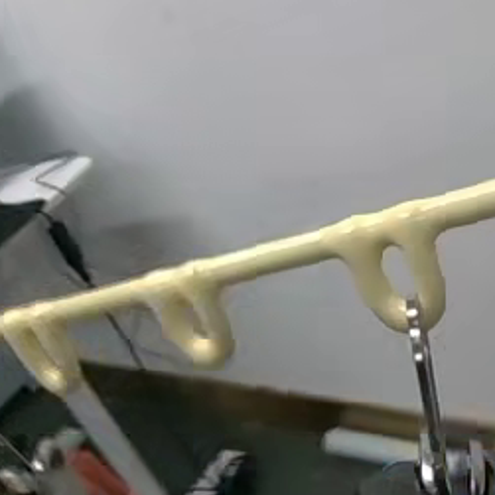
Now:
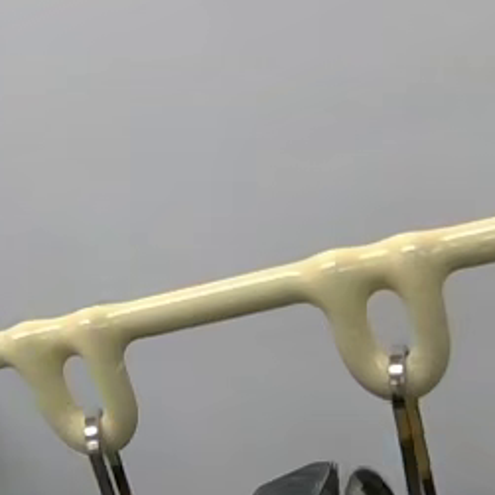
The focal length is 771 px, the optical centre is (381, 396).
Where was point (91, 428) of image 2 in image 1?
moved
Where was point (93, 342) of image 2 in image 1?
moved
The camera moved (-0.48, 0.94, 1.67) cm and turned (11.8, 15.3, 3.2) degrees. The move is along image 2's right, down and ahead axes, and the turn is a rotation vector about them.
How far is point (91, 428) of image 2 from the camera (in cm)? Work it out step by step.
In image 1: it moved, so can't triangulate
Depth ≈ 14.5 cm
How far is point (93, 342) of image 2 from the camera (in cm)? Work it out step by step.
In image 1: it moved, so can't triangulate
Depth ≈ 13.6 cm
